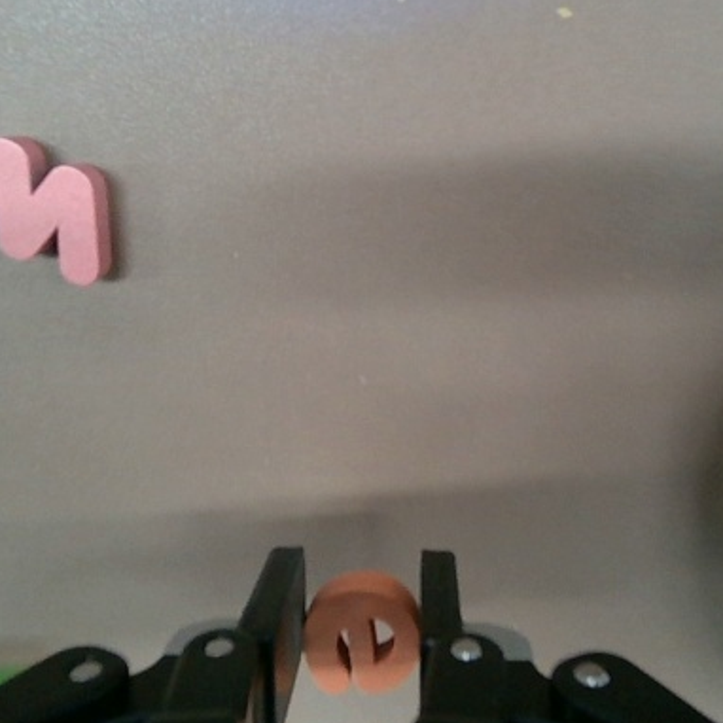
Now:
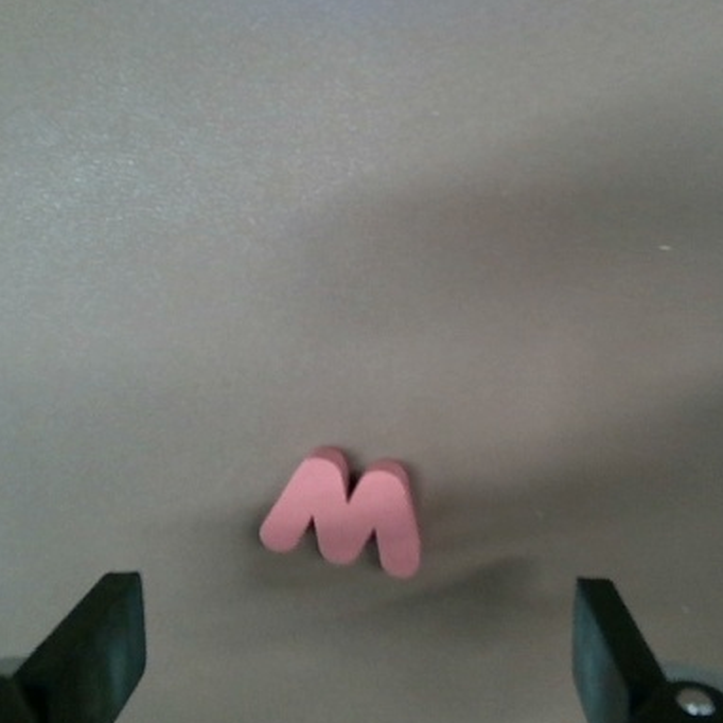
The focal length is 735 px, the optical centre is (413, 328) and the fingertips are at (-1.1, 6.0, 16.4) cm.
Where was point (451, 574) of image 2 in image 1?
[135, 295]
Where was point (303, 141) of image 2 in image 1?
out of view
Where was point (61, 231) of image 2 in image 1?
out of view
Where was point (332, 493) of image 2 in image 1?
[16, 181]
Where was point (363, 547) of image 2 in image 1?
[43, 245]
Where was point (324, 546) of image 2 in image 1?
[2, 236]
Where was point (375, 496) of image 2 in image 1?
[62, 194]
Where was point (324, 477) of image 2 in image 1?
[10, 163]
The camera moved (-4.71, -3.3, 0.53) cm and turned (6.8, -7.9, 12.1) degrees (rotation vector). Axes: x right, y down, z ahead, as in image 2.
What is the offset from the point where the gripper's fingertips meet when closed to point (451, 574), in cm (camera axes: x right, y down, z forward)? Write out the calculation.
In image 1: (135, 295)
Lens distortion: small
With the camera's turn undone = (135, 295) rotated by (-6.8, 7.9, -12.1) degrees = (252, 428)
Parallax in x = 252 - 451 = -199 px
Pixels from centre = 252 - 413 = -161 px
Depth = (focal length * move right - pixels from centre * move ahead) / parallax = (735 * (-4.71) - (-161) * 0.53) / (-199) = (-3461.85 - (-85.33)) / (-199) = -3376.52 / (-199) = 17.0 cm
Right of the camera = (x - centre x) * depth / focal length = (451 - 413) * 17.0 / 735 = 0.9 cm
Down from the camera = (y - centre y) * depth / focal length = (574 - 328) * 17.0 / 735 = 5.7 cm
Offset = (right, down, depth) - fingertips = (0.9, 5.7, 17.0) - (-1.1, 6.0, 16.4) = (2.0, -0.3, 0.6) cm
Between the fingers? maybe
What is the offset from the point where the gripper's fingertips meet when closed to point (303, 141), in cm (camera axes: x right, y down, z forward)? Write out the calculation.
In image 1: out of view, so can't triangulate
Depth ≈ 15.5 cm
Right of the camera = (x - centre x) * depth / focal length = (303 - 413) * 15.5 / 735 = -2.3 cm
Down from the camera = (y - centre y) * depth / focal length = (141 - 328) * 15.5 / 735 = -3.9 cm
Offset = (right, down, depth) - fingertips = (-2.3, -3.9, 15.5) - (-1.1, 6.0, 16.4) = (-1.2, -9.9, -0.9) cm
Between the fingers? no
